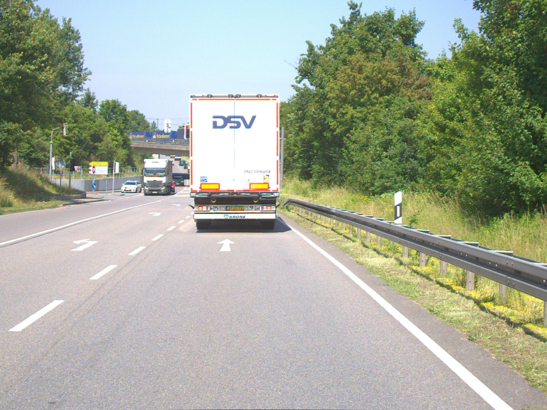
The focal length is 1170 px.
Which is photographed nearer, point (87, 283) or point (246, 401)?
point (246, 401)

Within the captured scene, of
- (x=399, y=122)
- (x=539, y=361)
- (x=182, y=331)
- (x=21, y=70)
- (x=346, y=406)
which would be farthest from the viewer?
(x=21, y=70)

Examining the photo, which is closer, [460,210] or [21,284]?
[21,284]

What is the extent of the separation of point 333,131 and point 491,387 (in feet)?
224

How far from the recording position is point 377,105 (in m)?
68.4

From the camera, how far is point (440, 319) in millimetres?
12733

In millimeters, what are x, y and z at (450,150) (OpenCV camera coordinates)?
(5442, -1672, 36099)

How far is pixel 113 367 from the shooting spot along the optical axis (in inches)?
371

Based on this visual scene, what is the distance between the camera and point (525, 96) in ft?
87.6

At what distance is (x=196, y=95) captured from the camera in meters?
32.8

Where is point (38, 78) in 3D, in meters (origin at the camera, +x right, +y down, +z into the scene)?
(-14.05, -7.50, 69.69)

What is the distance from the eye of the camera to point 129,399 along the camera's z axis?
812cm

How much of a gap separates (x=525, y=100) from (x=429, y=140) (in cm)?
2413

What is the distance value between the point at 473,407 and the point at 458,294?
7067 millimetres

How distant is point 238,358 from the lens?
10.0m

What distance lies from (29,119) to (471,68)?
45.4 meters

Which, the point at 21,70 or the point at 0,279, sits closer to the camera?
the point at 0,279

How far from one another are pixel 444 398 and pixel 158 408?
2.01 meters

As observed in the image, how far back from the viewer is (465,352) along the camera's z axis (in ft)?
34.0

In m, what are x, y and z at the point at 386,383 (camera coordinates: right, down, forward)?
(0.84, 1.33, 8.80)

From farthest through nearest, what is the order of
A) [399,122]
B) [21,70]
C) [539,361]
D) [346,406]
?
1. [21,70]
2. [399,122]
3. [539,361]
4. [346,406]

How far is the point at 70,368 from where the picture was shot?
933 centimetres

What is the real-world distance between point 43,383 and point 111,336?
2.62m
